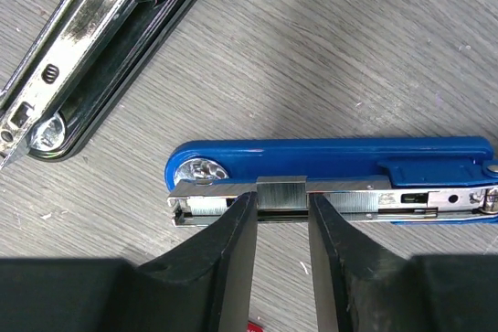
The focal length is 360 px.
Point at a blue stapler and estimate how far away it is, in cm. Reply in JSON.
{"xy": [395, 180], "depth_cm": 14.6}
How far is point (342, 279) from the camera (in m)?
0.063
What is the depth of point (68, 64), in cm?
13.4
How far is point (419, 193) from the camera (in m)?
0.145
